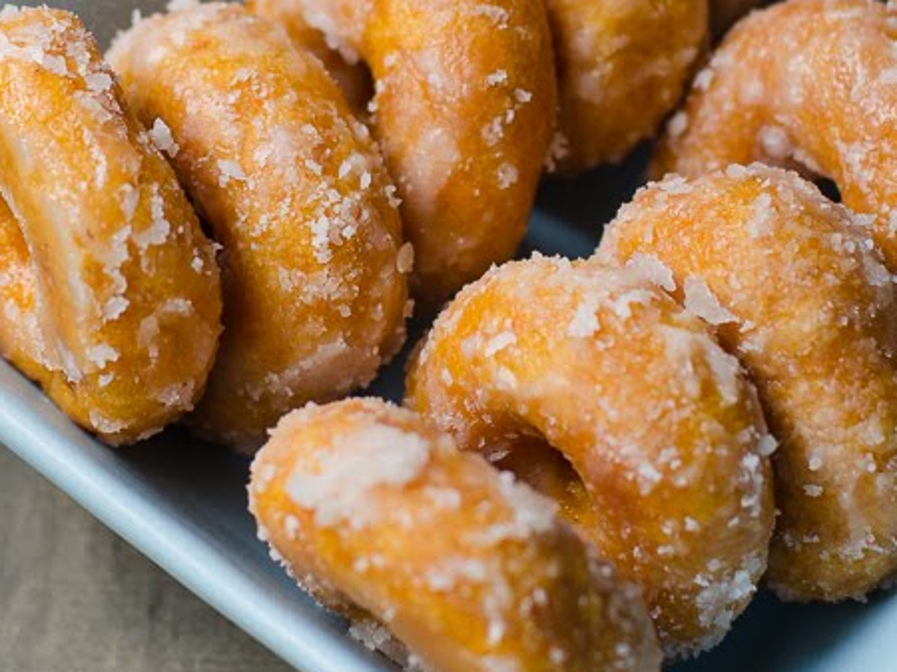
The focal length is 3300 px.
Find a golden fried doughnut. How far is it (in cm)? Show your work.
Pixel: (274, 210)
Edges: (210, 6), (329, 397)
Apparent size = √((329 − 210)² + (397 − 6)²) = 409 px
True size ≈ 5.4 cm
Depth = focal length × true size / apparent size = 3300 × 5.4 / 409 = 43.6 cm
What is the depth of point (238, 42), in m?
0.438
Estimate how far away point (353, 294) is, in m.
0.430
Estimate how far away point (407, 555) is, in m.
0.393
